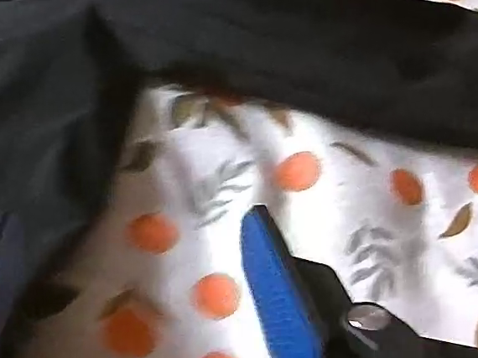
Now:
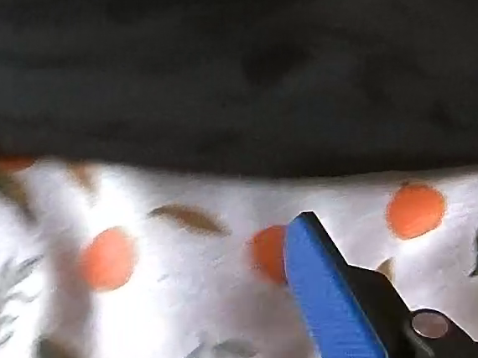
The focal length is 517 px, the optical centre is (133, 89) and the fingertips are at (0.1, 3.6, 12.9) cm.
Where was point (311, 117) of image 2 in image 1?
[432, 107]
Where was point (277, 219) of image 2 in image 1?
[404, 165]
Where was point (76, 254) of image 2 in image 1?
[275, 166]
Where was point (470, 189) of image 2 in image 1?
out of view
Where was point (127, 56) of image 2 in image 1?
[324, 43]
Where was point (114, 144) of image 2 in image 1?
[312, 95]
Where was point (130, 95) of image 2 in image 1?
[324, 68]
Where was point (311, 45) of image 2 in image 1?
[436, 65]
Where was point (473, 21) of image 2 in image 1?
out of view
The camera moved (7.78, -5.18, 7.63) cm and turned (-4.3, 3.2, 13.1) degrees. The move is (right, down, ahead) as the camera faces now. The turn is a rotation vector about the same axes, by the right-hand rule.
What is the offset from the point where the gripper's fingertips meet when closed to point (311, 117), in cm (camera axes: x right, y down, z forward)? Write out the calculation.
In image 1: (432, 107)
Lens distortion: too large to triangulate
Estimated depth ~ 17.0 cm
Right of the camera ~ 6.1 cm
Down from the camera ~ 1.0 cm
From the fingertips = (right, down, depth) - fingertips = (6.1, 1.0, 17.0) - (0.1, 3.6, 12.9) = (6.0, -2.6, 4.1) cm
Between the fingers? no
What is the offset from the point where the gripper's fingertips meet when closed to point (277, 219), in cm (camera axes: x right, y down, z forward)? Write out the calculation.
In image 1: (404, 165)
Lens distortion: noticeable, but triangulation still works here
With the camera's turn undone = (404, 165) rotated by (4.3, -3.2, -13.1) degrees = (373, 67)
Shift in y = 67 - 219 = -152 px
Pixels from centre = 67 - 89 = -22 px
Depth = (focal length * move down - pixels from centre * move ahead) / shift = (517 * (-5.18) - (-22) * 7.63) / (-152) = (-2678.06 - (-167.86)) / (-152) = -2510.2 / (-152) = 16.5 cm
Right of the camera ~ 4.8 cm
Down from the camera ~ 4.4 cm
From the fingertips = (right, down, depth) - fingertips = (4.8, 4.4, 16.5) - (0.1, 3.6, 12.9) = (4.7, 0.8, 3.6) cm
Between the fingers? no
